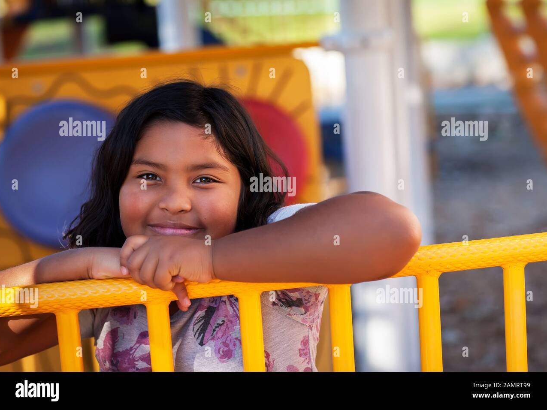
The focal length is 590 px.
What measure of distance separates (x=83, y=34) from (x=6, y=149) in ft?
22.4

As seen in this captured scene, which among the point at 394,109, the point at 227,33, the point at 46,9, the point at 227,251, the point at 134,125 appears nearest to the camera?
the point at 227,251

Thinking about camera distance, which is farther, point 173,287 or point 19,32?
point 19,32

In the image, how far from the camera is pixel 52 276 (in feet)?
3.44

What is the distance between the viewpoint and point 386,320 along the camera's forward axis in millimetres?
2374

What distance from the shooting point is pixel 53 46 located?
1648 centimetres

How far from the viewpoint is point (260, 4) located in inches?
395

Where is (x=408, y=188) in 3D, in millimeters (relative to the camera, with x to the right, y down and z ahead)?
(553, -66, 2417)

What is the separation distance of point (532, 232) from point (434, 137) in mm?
1962

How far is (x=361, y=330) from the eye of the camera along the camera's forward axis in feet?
8.13

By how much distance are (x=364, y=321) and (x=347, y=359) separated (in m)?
1.41

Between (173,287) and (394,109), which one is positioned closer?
(173,287)

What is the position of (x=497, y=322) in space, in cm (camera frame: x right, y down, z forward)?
(145, 76, 381)

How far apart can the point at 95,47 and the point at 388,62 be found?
8.80 metres

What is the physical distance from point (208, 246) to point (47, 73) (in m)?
2.33

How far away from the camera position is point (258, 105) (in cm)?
278

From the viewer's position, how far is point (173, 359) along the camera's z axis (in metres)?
1.14

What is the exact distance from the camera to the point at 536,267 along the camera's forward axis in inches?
184

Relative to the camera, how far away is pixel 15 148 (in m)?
2.70

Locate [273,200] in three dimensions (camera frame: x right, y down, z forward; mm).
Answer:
(-1, -10, 1307)

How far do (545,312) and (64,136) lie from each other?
10.4 ft

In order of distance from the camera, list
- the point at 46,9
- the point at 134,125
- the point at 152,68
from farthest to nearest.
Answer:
the point at 46,9 → the point at 152,68 → the point at 134,125

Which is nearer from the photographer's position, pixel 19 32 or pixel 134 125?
pixel 134 125
